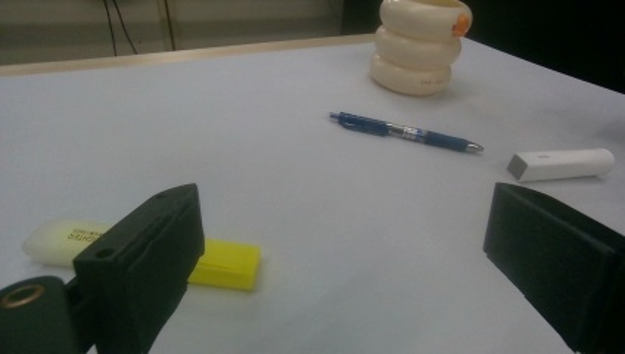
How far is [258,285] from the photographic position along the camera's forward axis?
0.171 m

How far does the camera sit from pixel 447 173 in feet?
0.878

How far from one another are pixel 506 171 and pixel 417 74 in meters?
0.146

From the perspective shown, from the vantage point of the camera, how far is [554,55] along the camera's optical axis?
0.676 meters

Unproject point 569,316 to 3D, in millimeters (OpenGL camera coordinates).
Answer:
(53, -29, -65)

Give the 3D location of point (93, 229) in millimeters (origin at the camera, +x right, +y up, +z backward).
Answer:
(-118, -29, -171)

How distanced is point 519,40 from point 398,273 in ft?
2.528

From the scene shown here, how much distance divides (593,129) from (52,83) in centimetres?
58.9

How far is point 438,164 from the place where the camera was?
0.907 feet

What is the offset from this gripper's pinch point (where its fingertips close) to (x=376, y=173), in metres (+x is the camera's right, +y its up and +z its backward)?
(0.042, 0.009, -0.145)

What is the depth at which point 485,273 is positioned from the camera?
19.2 cm

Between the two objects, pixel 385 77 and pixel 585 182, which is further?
pixel 385 77

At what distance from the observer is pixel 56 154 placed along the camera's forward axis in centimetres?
23.6

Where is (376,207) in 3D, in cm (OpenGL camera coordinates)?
(4.6, -2.2, -22.7)

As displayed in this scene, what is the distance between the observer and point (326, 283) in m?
0.176

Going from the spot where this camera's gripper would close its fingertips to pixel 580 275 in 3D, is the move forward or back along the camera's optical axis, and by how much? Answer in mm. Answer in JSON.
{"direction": "back", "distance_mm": 50}

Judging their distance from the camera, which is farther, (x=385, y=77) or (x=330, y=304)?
(x=385, y=77)

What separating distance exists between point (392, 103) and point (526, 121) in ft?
0.508

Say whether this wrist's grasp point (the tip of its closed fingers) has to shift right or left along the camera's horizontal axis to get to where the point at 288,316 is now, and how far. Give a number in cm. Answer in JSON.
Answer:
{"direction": "left", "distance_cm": 2.2}

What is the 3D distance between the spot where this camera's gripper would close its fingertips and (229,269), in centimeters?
8.3

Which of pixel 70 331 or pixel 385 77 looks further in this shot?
pixel 385 77

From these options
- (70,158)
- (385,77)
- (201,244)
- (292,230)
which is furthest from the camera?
(385,77)

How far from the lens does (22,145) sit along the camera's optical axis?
240 millimetres

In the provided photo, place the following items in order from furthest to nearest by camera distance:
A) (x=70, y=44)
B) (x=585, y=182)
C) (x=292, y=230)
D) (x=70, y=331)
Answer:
(x=70, y=44) → (x=585, y=182) → (x=292, y=230) → (x=70, y=331)

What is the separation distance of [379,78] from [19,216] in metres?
0.349

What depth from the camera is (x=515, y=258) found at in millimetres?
81

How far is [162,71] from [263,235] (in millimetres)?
271
